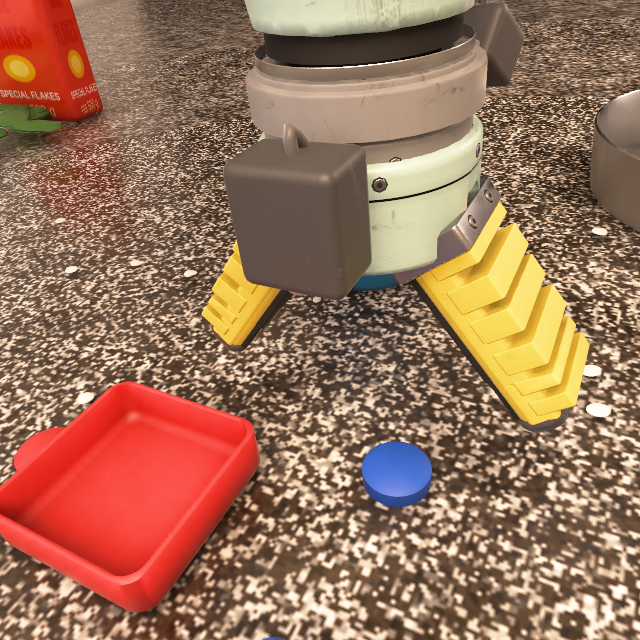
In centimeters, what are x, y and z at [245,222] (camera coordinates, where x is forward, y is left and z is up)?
(14.9, 1.9, 2.5)

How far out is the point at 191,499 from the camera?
26.7 centimetres

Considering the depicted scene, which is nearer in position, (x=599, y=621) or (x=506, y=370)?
(x=506, y=370)

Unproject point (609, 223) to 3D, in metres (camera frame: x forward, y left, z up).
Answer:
(0.443, -0.223, 0.074)

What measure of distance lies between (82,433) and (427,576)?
0.179m

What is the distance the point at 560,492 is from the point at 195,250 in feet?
1.083

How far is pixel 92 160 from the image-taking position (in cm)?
68.1

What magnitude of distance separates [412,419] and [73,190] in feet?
1.563

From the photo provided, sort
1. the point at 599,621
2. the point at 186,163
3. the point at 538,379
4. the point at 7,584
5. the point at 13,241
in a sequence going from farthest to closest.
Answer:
the point at 186,163
the point at 13,241
the point at 7,584
the point at 599,621
the point at 538,379

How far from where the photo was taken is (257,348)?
0.359m

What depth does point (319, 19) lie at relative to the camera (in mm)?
135

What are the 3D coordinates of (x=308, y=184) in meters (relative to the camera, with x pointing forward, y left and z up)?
(0.133, 0.003, 0.031)

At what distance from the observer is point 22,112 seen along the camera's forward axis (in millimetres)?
795

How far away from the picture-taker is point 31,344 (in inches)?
15.22

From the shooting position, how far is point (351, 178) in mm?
139

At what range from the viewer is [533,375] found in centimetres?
18.4

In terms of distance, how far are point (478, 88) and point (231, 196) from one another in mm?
73

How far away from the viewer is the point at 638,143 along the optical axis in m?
0.547

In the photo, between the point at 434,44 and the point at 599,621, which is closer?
the point at 434,44

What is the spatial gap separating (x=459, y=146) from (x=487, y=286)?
4.1 centimetres

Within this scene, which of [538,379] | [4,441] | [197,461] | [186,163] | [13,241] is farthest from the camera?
[186,163]

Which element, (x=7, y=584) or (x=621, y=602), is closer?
(x=621, y=602)

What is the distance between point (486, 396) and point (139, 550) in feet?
0.611
